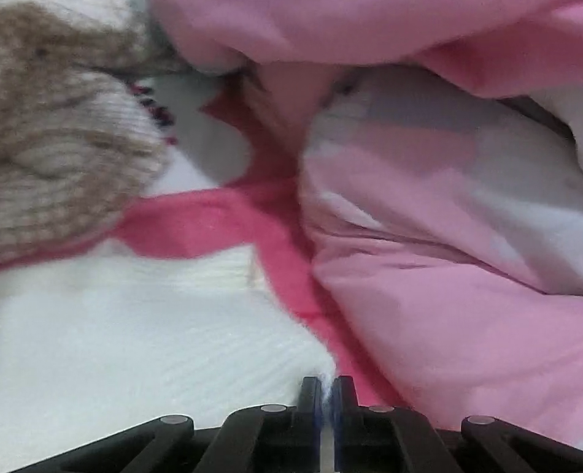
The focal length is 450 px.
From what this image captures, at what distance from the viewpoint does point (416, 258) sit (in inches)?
7.70

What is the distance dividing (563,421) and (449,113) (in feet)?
0.430

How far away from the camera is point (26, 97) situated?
320 millimetres

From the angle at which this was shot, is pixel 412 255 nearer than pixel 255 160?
Yes

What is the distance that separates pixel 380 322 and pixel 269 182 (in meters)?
0.150

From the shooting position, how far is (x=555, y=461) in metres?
0.068

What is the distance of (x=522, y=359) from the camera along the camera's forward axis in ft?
0.471

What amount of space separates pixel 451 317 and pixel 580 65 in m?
0.108

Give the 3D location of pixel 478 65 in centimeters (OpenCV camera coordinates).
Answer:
(7.1, -6.8, 15.9)

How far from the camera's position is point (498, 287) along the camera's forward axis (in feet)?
0.562

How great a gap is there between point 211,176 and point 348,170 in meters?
0.130

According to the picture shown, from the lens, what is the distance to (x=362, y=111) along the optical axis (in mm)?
199

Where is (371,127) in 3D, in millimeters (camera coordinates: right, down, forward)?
(35, -49, 198)

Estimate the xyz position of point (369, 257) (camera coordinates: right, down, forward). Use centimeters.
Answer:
(3.6, 0.9, 21.0)

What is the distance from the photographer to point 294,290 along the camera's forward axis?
26.4 centimetres

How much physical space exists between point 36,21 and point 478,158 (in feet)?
1.097

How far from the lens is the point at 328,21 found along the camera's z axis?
0.552 ft

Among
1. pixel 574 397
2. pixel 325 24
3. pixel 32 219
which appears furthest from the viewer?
pixel 32 219

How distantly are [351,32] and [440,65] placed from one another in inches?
1.51

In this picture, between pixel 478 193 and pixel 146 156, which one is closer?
pixel 478 193

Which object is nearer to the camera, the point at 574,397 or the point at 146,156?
the point at 574,397

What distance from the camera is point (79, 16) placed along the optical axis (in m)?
0.308

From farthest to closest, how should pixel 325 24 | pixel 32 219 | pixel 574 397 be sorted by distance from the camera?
pixel 32 219, pixel 325 24, pixel 574 397
